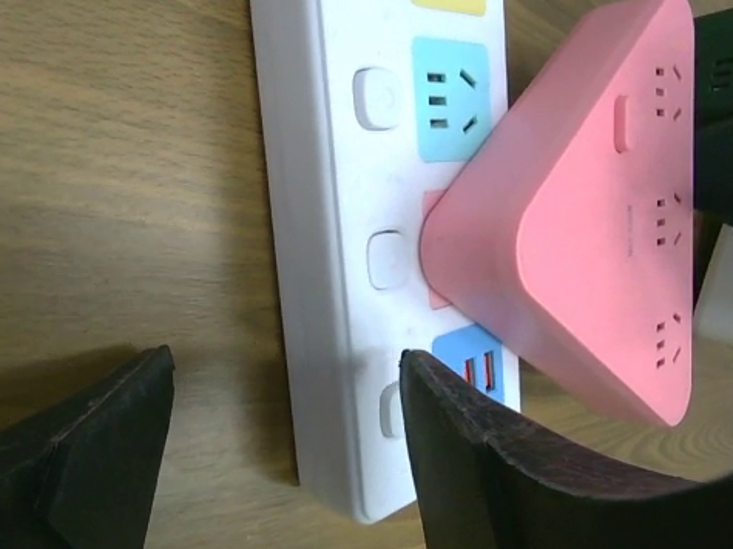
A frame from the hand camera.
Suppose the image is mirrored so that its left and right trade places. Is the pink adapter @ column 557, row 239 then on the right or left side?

left

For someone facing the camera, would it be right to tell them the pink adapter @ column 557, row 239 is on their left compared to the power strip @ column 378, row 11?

yes

